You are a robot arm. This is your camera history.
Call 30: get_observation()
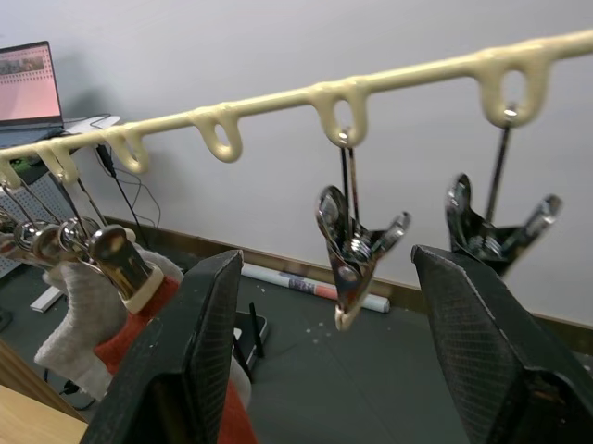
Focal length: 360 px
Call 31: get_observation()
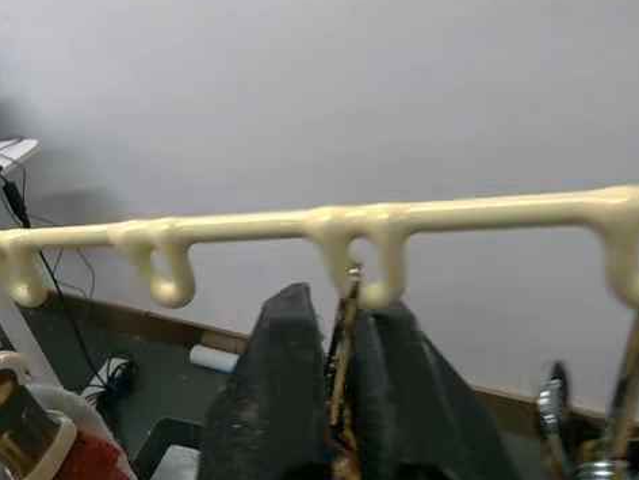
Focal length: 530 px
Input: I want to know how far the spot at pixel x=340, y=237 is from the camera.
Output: 92 millimetres
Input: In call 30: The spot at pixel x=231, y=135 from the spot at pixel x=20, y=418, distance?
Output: 358 millimetres
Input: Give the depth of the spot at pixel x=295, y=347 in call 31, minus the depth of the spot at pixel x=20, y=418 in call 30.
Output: -250 millimetres
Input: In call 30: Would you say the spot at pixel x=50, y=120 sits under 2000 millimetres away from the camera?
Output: yep
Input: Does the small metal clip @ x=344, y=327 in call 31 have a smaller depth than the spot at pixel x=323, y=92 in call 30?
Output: yep
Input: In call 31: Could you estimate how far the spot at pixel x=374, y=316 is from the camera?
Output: 84 millimetres
